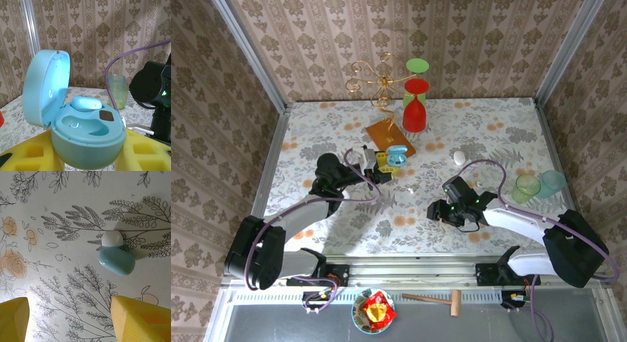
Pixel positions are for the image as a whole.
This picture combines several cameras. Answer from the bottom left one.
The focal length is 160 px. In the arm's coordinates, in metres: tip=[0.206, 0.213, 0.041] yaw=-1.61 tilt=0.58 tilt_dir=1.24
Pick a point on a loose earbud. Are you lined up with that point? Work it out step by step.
Loose earbud: pixel (116, 259)
Going straight down, the gripper lands at: (91, 282)
Offset right in the picture ≈ 0.019 m
Offset up in the picture ≈ 0.025 m
Picture right, in the arm's axes = (cos(yaw), sin(yaw)) = (cos(-1.61), sin(-1.61)) = (-0.039, -0.999)
Picture up, in the arm's axes = (-sin(yaw), cos(yaw)) = (0.999, -0.039)
Move = offset right × picture right + offset up × picture up = 0.019 × (-0.039, -0.999) + 0.025 × (0.999, -0.039) = (0.024, -0.020) m
New position = tip + move = (0.206, 0.213) + (0.024, -0.020) = (0.230, 0.193) m
Length of the move = √(0.024² + (-0.020)²) = 0.031 m
Lined up (within 0.02 m)? 0.031 ≥ 0.02, so no
